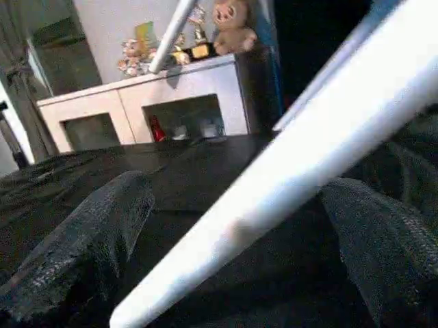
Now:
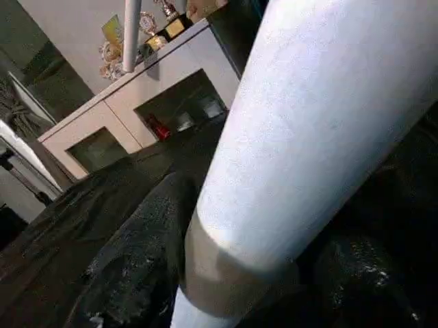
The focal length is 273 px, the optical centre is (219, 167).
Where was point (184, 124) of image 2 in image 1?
[180, 135]
